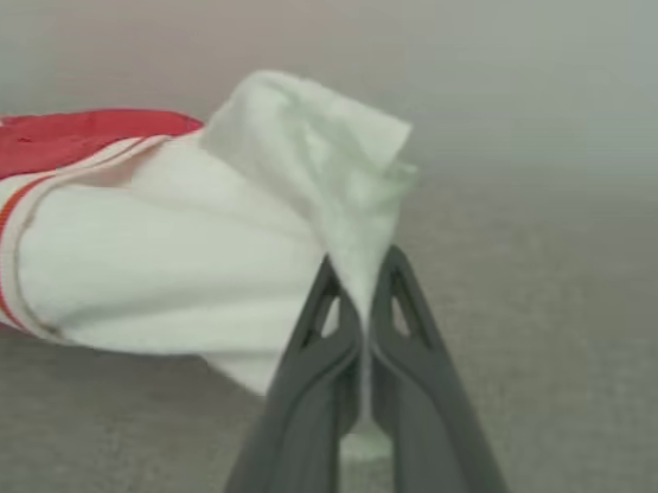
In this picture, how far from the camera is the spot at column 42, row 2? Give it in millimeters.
471 millimeters

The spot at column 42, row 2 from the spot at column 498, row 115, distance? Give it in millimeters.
384 millimeters

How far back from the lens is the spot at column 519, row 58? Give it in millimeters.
429 millimeters

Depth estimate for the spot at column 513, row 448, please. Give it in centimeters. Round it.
20 centimeters

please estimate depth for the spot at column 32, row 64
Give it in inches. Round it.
20 inches

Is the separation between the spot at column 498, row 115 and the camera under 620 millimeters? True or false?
True

